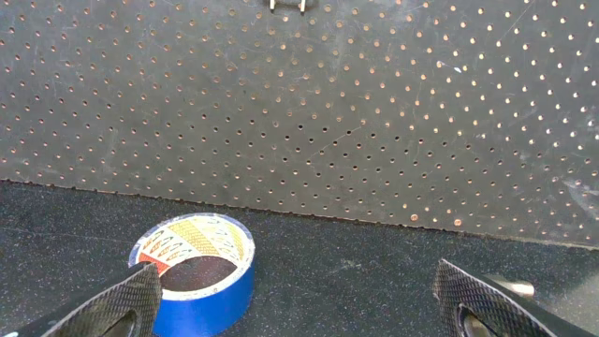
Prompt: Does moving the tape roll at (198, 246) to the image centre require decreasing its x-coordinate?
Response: No.

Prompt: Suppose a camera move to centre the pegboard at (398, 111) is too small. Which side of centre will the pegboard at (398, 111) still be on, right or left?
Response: Right.

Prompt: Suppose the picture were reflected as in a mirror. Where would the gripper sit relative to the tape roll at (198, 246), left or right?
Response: Left.

